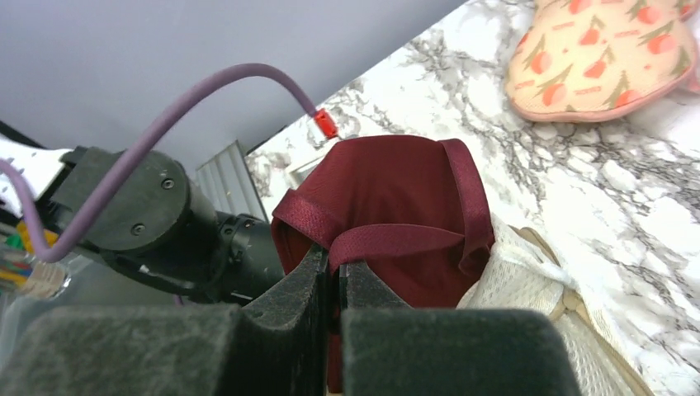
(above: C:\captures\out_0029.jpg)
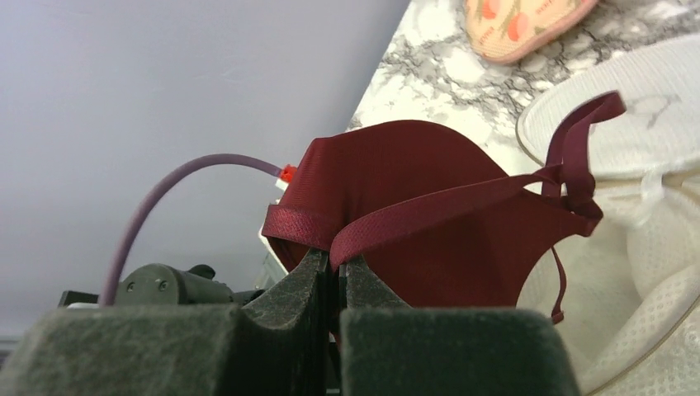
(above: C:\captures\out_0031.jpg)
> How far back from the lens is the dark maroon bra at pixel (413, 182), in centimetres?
Roughly 16 centimeters.
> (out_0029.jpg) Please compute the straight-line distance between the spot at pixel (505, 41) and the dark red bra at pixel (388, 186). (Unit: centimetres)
approx 47 centimeters
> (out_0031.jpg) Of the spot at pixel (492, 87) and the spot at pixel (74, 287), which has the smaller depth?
The spot at pixel (492, 87).
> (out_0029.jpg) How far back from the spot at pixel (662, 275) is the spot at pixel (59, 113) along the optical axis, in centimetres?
The spot at pixel (59, 113) sits 19 centimeters further back.
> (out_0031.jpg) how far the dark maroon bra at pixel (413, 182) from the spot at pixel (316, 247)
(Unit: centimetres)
6 centimeters or so.
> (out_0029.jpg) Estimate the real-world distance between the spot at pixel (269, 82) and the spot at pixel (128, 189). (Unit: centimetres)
About 45 centimeters apart.
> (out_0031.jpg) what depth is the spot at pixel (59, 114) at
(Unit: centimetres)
Close to 47 centimeters.
